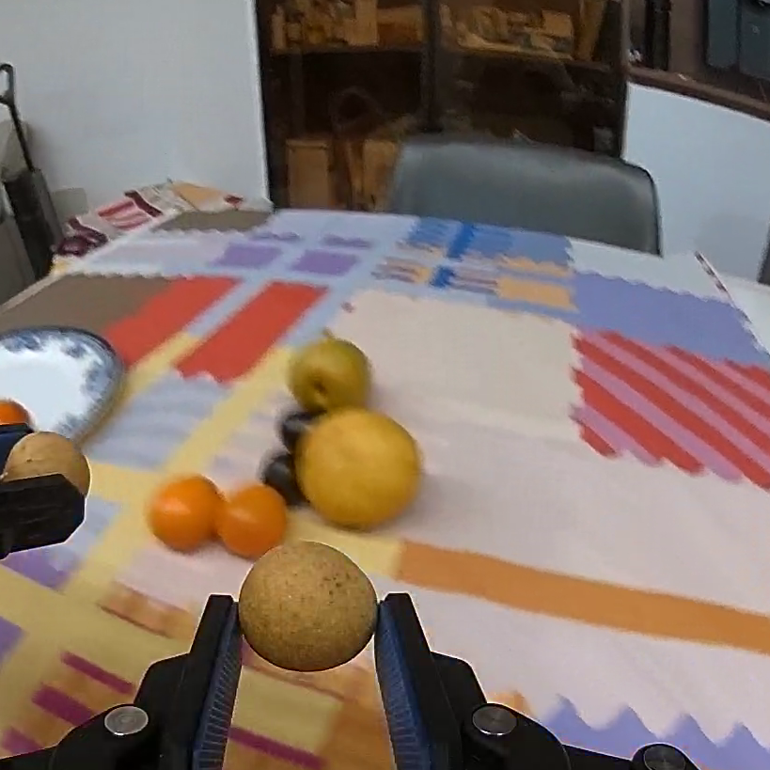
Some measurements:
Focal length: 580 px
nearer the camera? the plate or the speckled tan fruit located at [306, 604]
That's the speckled tan fruit.
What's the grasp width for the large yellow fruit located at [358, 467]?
0.054 m
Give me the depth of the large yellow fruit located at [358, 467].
0.240 m or so.
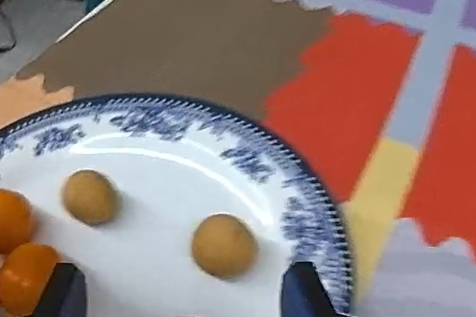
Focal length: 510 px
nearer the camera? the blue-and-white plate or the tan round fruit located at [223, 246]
That's the tan round fruit.
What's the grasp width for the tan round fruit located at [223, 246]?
0.027 m
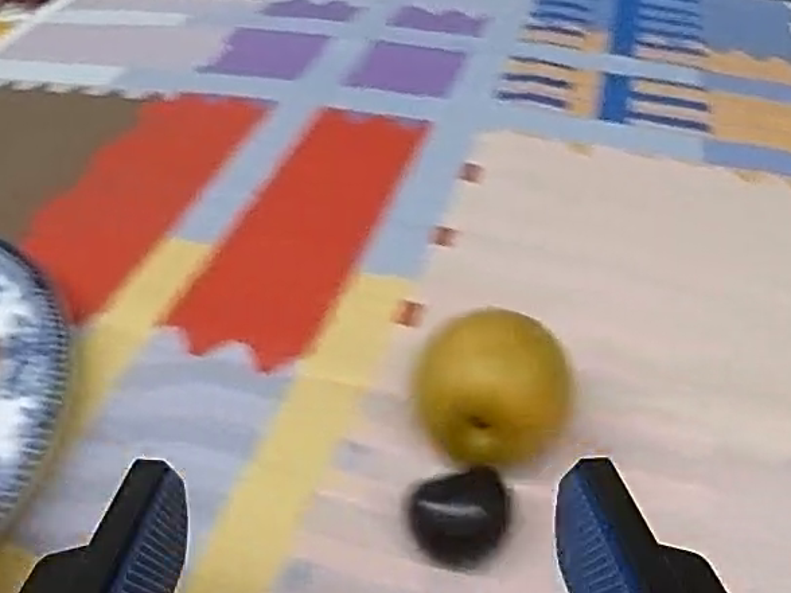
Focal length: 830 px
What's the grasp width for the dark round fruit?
0.027 m
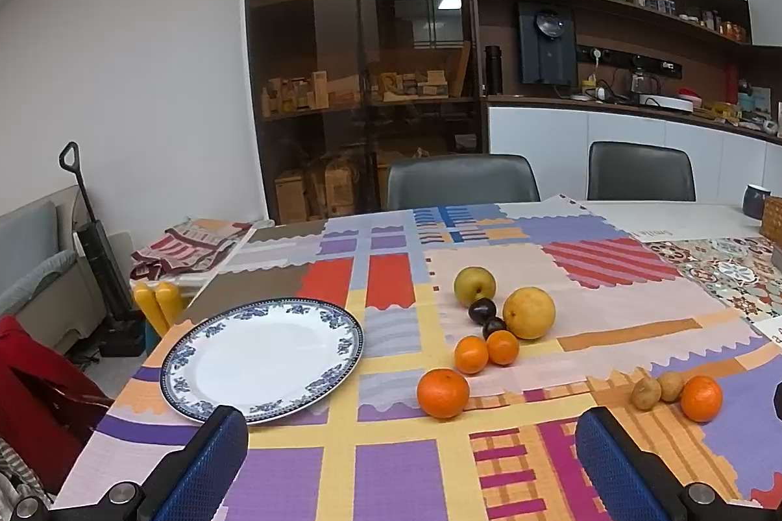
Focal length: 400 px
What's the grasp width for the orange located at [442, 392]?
0.039 m
